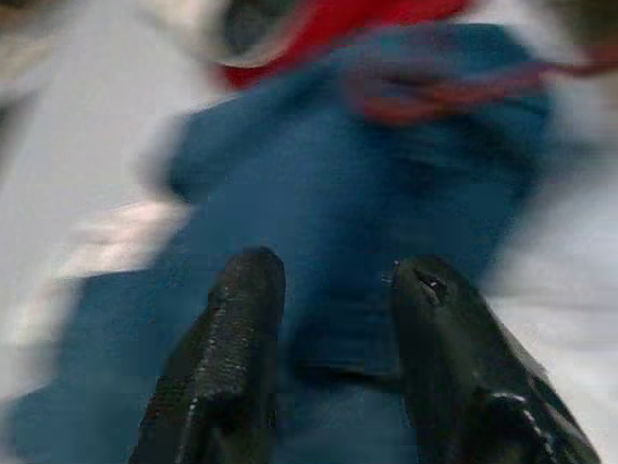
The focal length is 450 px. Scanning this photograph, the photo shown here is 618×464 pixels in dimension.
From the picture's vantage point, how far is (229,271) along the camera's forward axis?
0.084 meters

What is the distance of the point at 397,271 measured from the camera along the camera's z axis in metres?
0.088

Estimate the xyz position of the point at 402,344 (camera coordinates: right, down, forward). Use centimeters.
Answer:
(1.8, 2.2, 8.6)

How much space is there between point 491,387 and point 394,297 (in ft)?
0.103

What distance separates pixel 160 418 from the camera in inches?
2.25

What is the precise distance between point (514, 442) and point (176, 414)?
0.148 feet

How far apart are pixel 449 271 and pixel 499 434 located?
0.032 meters

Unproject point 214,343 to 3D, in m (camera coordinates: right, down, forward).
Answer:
(-0.014, 0.016, 0.063)

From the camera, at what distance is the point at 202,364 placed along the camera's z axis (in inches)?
2.39

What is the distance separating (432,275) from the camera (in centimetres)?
8.3

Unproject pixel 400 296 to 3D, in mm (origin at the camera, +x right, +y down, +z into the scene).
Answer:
(18, 13, 85)

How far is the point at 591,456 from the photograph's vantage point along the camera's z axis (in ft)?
0.188

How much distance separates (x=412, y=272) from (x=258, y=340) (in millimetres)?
35

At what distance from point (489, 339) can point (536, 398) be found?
0.034ft

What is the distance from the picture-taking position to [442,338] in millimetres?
69

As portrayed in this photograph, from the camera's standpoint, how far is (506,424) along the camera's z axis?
0.193 feet

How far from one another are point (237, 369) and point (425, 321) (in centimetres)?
3.3

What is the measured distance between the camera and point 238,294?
0.074m
